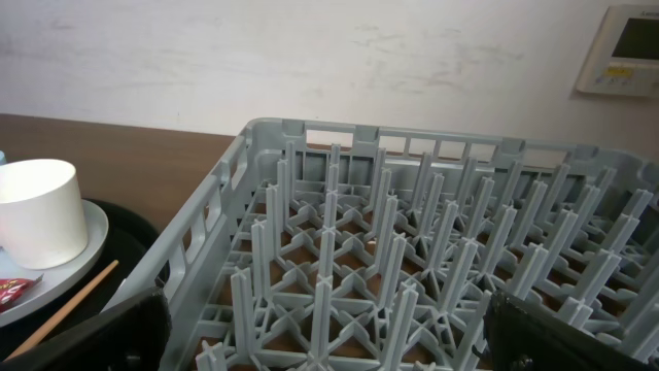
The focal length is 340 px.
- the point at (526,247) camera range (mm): 368
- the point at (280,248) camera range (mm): 343
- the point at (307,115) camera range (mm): 610
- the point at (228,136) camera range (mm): 638
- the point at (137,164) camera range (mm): 518
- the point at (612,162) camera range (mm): 415
